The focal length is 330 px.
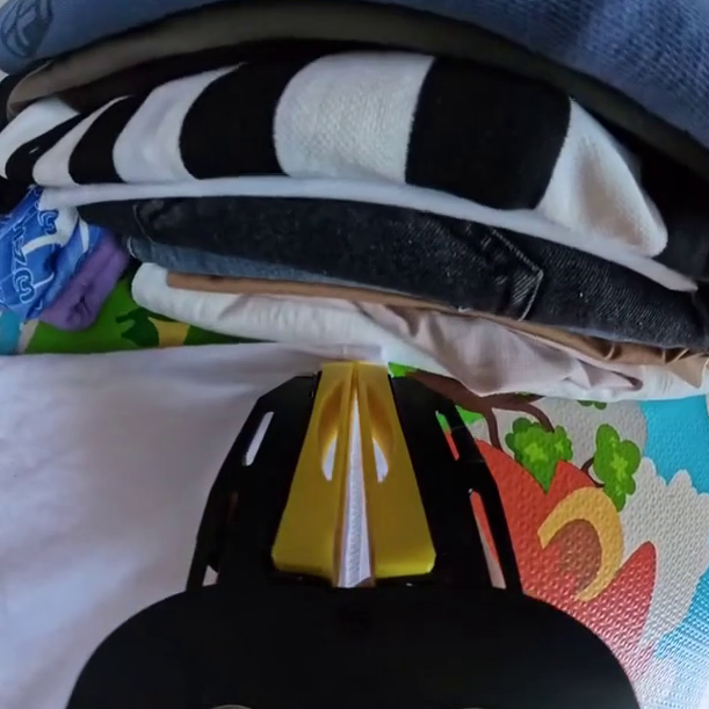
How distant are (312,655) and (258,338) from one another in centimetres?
25.2

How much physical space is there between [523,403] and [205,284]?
28.9cm

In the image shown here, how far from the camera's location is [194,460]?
0.218 m

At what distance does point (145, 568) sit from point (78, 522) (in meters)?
0.076

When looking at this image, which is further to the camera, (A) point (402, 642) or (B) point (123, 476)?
(B) point (123, 476)

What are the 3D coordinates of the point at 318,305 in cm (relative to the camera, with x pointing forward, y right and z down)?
(25.6, -2.9, -3.9)

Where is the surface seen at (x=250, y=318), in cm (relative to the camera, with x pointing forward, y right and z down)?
(26.7, -8.8, -3.1)

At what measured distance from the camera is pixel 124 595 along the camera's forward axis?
6.52 inches

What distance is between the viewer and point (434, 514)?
2.59 inches

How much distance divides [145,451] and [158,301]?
140 mm

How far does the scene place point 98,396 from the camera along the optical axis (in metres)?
0.236

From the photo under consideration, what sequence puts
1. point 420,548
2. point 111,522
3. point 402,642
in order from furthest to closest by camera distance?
point 111,522, point 420,548, point 402,642

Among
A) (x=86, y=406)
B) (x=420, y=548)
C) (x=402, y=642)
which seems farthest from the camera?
(x=86, y=406)

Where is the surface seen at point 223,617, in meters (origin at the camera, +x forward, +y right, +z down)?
(0.042, -0.023, 0.044)

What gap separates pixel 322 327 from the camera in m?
0.257

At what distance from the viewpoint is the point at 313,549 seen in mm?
59

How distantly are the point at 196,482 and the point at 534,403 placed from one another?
0.277 meters

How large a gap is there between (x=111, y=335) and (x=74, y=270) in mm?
80

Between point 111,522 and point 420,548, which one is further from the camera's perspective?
point 111,522

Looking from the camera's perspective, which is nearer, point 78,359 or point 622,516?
point 622,516

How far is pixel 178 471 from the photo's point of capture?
0.213m

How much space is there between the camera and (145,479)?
0.209 m

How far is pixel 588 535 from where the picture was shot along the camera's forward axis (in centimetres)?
19.2
